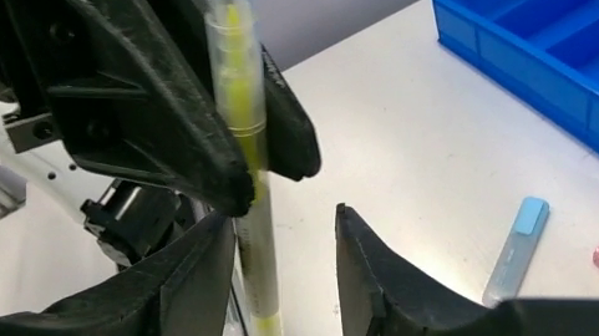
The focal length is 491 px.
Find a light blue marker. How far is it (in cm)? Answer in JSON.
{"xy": [516, 248], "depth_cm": 44.0}
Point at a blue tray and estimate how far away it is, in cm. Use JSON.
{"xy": [553, 83], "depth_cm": 48.4}
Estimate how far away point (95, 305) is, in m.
0.075
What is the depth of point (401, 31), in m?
0.718
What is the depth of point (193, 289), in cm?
9.6
